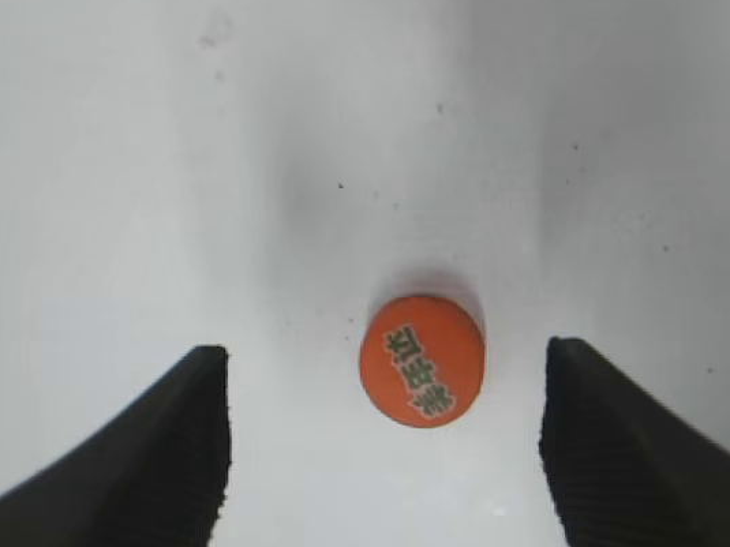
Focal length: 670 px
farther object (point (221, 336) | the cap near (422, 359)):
Point (221, 336).
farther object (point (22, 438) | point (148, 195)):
Point (22, 438).
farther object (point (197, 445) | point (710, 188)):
Point (710, 188).
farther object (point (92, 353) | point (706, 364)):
Point (92, 353).
